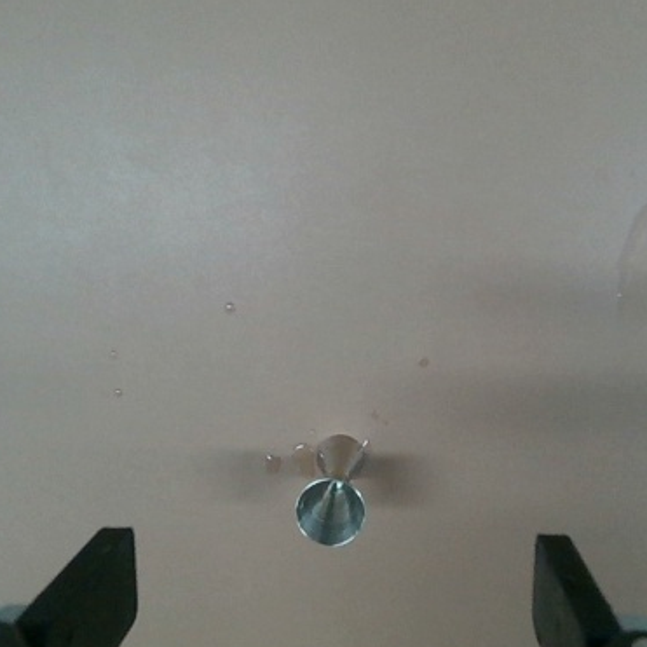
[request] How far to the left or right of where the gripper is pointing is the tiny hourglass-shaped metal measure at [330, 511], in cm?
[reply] 2.3 centimetres to the left or so.
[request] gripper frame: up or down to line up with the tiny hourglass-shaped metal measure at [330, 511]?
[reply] The gripper should go down.
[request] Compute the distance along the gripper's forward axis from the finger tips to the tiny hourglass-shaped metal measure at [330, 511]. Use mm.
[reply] Something like 299 millimetres.
